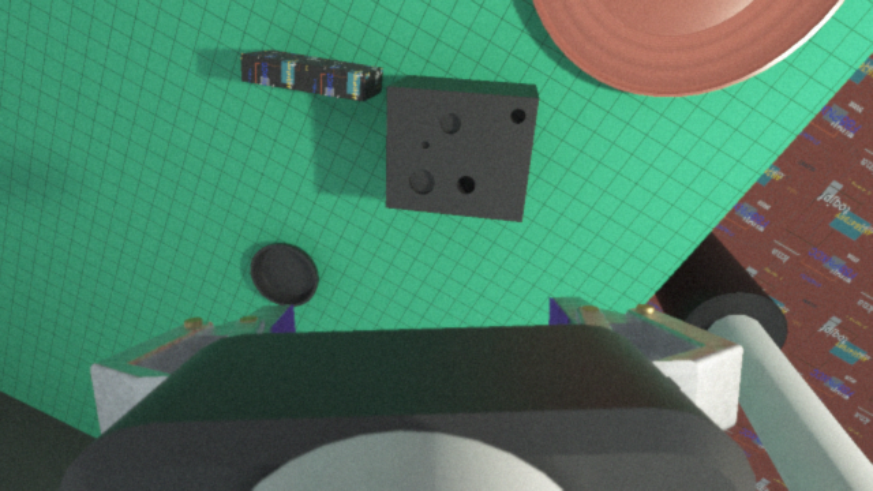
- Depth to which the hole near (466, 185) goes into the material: 0.023 m
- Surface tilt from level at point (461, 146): 0 degrees
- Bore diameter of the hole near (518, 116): 0.011 m
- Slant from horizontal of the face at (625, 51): 17 degrees
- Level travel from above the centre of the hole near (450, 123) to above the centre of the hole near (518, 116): 0.048 m
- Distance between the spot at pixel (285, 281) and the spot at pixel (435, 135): 0.256 m
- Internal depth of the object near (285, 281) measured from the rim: 0.013 m
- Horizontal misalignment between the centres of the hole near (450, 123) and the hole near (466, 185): 0.046 m
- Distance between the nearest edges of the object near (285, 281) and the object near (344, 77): 0.158 m
